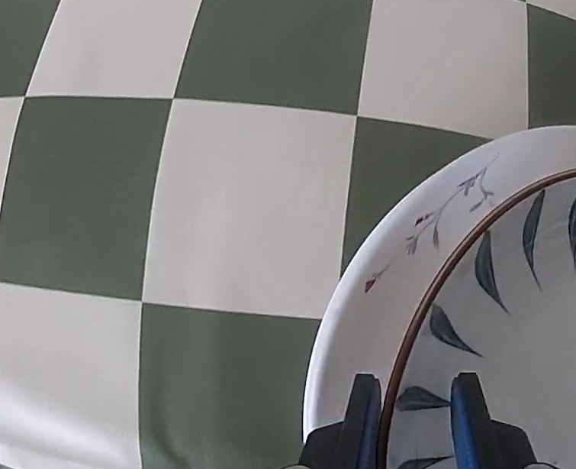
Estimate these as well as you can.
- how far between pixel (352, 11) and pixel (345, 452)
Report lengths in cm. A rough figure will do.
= 17
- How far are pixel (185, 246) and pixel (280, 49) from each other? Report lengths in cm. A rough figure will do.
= 9
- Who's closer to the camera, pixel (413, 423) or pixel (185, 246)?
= pixel (413, 423)
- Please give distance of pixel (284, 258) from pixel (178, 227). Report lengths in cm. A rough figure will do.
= 4
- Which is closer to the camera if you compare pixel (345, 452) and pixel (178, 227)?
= pixel (345, 452)
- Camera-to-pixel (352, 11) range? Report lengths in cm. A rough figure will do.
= 19
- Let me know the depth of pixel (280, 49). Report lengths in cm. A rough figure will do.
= 18
